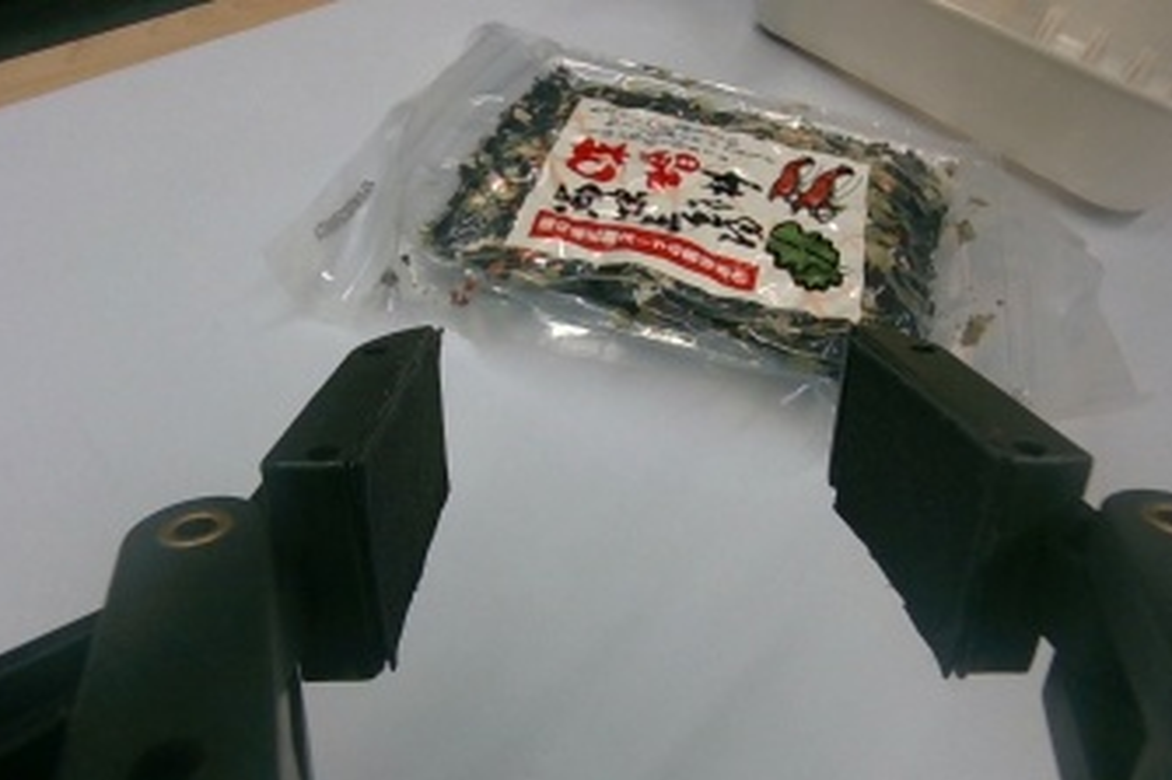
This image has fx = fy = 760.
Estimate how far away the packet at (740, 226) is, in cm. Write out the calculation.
True size ≈ 25.2 cm
Edges: (361, 153), (1030, 283)
Size in the image = √((1030 - 361)² + (283 - 153)²) = 682 px
Depth = focal length · true size / size in the image = 760 · 25.2 / 682 = 28.1 cm
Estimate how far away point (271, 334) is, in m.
0.239
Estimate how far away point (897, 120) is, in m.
0.346
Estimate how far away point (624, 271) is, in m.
0.243
